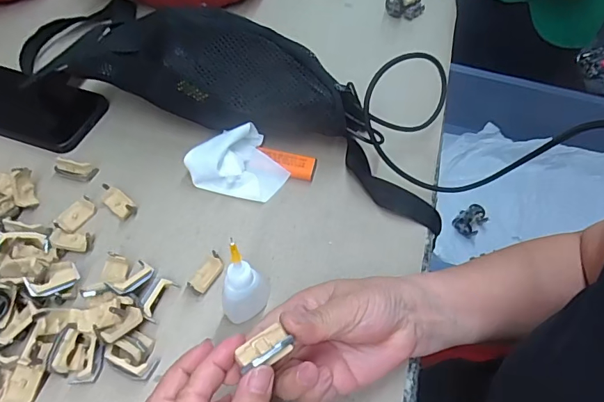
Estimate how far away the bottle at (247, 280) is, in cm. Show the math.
Opposite edges: (237, 245), (225, 316)
Actual span: about 5.2 cm
Span in the image = sqrt((237 - 225)^2 + (316 - 245)^2) = 72 px
Focal length: about 440 px
Distance = focal length * actual span / span in the image = 440 * 5.2 / 72 = 31.8 cm
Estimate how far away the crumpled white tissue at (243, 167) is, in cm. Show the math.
Opposite edges: (216, 135), (264, 203)
Actual span: about 7.7 cm
Span in the image = sqrt((264 - 216)^2 + (203 - 135)^2) = 83 px
Distance = focal length * actual span / span in the image = 440 * 7.7 / 83 = 40.8 cm
